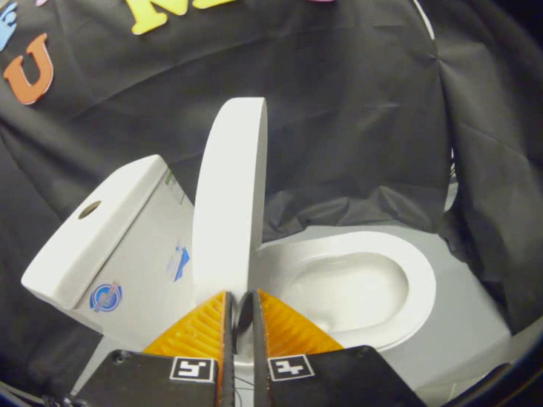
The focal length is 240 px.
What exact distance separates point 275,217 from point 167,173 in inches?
29.97

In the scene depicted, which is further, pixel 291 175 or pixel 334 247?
pixel 291 175

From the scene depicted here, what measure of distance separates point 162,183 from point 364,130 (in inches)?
31.55

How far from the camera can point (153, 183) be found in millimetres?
387

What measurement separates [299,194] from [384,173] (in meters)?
0.413

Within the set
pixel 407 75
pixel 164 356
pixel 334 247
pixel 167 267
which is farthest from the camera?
pixel 407 75

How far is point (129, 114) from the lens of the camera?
2.337 feet

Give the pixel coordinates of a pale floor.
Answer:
[457, 328]

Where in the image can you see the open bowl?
[353, 284]

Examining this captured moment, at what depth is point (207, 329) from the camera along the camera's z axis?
0.311 ft

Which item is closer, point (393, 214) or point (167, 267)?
point (167, 267)

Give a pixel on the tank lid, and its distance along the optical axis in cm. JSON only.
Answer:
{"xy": [97, 228], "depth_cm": 23.1}

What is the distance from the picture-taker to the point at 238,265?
13.9 centimetres

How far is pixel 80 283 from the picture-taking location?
18.5 centimetres

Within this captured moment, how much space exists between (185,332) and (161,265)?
303 millimetres

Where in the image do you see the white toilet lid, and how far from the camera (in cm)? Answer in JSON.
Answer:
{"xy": [231, 202], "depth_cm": 14.3}

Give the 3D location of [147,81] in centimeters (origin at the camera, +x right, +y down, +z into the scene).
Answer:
(-41.6, -49.1, 64.0)

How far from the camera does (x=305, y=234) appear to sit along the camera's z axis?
115.8 cm

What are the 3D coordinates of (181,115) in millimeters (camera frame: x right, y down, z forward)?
(-318, -368, 765)

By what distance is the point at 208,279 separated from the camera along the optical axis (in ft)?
0.458

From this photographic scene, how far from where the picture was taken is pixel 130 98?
0.669m
